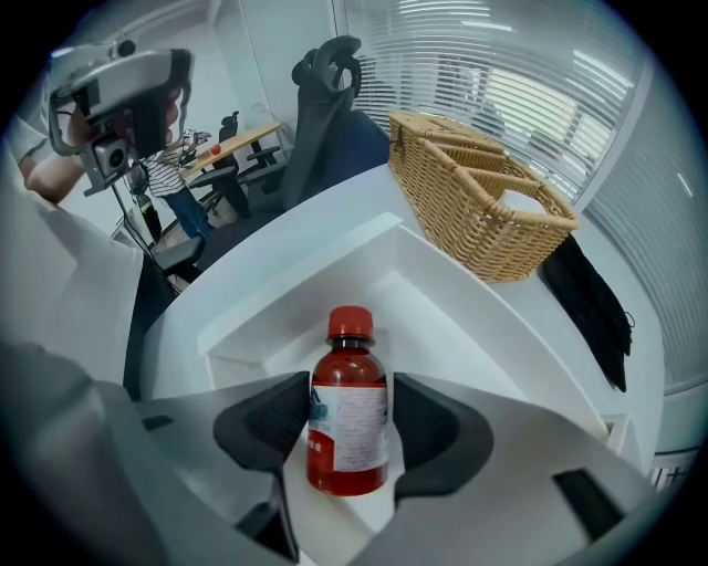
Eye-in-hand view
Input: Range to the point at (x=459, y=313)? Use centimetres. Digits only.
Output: 11.1
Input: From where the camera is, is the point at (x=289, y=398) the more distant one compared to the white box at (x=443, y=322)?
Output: No.
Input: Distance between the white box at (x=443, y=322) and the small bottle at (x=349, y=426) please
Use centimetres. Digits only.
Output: 9.9
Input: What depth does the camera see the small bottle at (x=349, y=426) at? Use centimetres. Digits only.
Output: 6.7
